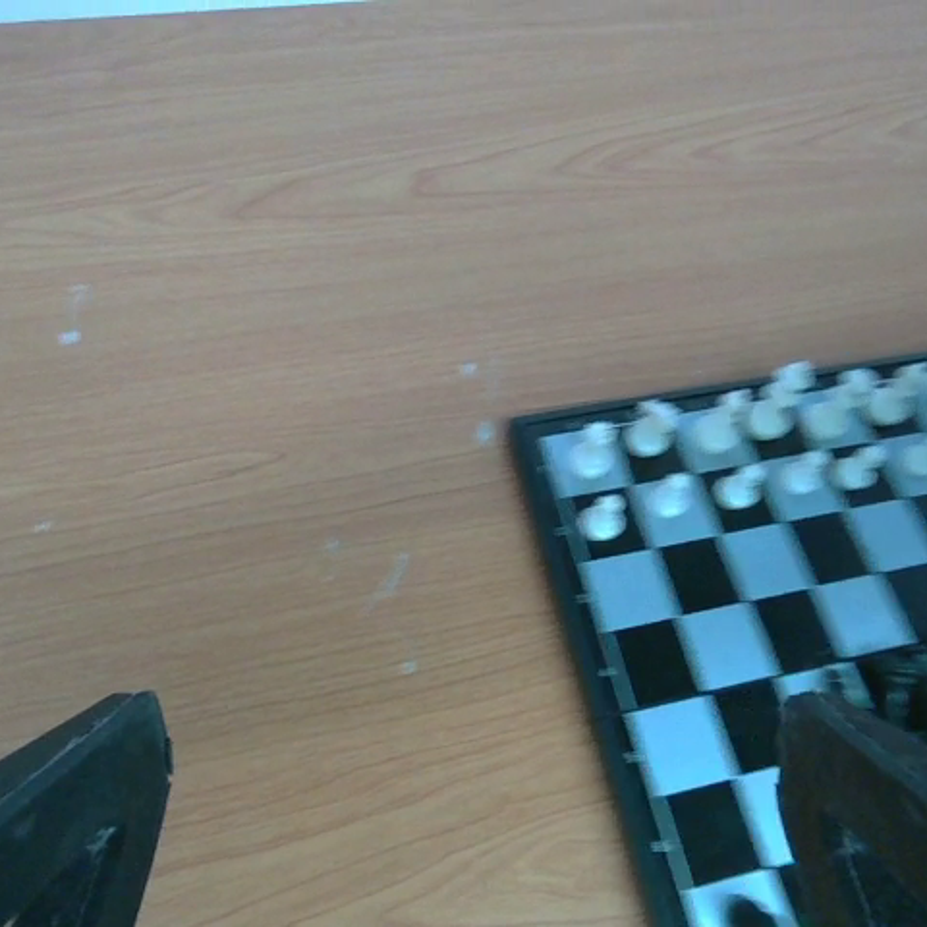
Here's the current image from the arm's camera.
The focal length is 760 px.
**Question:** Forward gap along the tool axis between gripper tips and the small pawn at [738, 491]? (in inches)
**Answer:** Roughly 9.1 in.

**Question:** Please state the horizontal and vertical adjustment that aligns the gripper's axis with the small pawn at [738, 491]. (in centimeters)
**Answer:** 11.9 cm right, then 8.0 cm down.

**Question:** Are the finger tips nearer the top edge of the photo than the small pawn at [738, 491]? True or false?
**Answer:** False.

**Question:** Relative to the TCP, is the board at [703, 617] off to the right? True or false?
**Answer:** True.

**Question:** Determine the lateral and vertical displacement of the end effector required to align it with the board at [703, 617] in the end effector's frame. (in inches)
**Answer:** 3.8 in right, then 4.6 in down.

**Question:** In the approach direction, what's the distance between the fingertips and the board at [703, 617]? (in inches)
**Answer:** Roughly 7.4 in.

